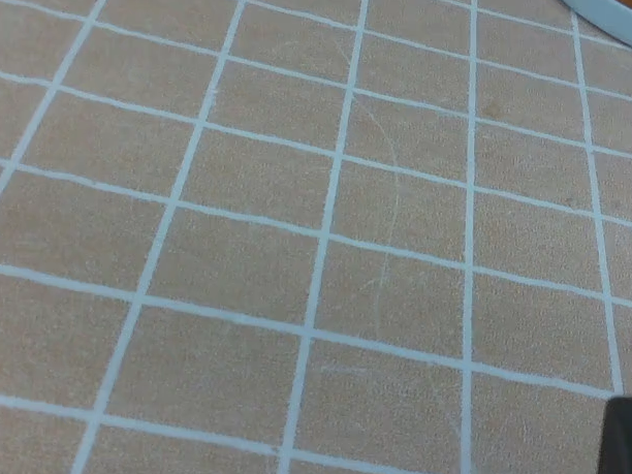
<question>Checking: how far is the spot at 505,155 from my camera right now?</question>
<answer>36.4cm</answer>
<question>Identify the one closer to the camera: the spot at 244,294 or the spot at 238,25.</question>
<answer>The spot at 244,294</answer>
<question>What's the camera depth reading for the spot at 105,413?</question>
<answer>24.7cm</answer>
<question>depth from camera for the spot at 101,351</question>
<answer>26.1cm</answer>
<question>From where this photo was taken, how far away is the spot at 89,172?</question>
<answer>31.0cm</answer>
